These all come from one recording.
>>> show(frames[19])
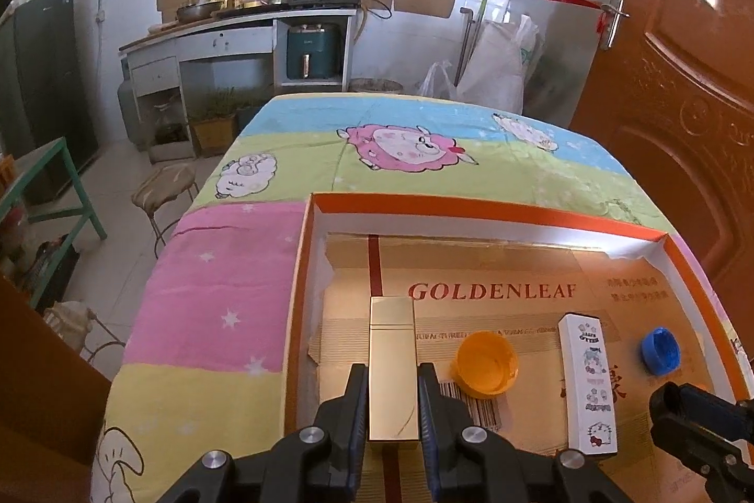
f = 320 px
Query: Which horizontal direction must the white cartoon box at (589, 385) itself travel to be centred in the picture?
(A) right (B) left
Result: B
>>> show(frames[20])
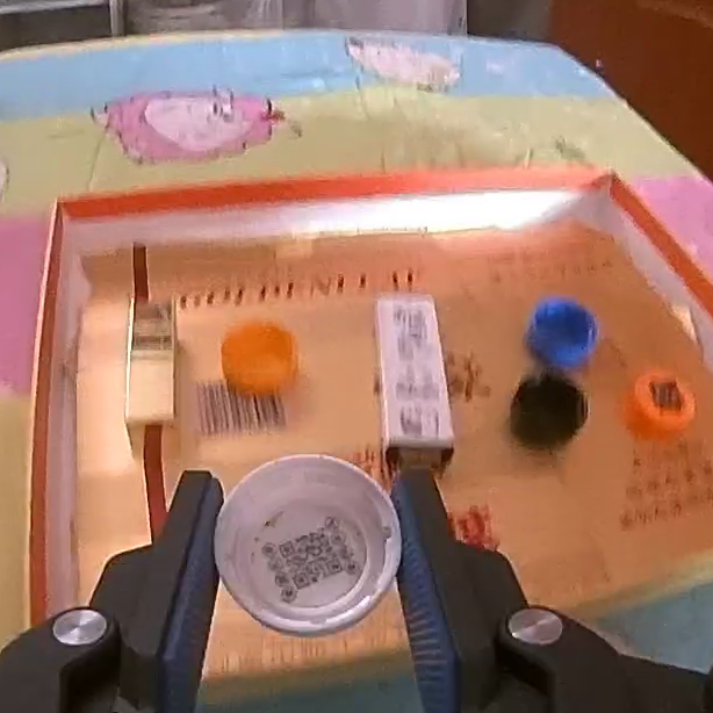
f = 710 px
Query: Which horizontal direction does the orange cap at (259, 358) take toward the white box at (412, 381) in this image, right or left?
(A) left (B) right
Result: B
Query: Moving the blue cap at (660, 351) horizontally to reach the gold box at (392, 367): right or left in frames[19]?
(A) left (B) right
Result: A
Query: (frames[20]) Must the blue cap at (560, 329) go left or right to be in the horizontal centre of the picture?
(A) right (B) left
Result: B
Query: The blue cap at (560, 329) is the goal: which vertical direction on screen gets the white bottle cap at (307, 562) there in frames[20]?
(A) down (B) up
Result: B
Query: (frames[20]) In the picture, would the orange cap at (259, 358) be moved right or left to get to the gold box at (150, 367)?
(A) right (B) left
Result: B
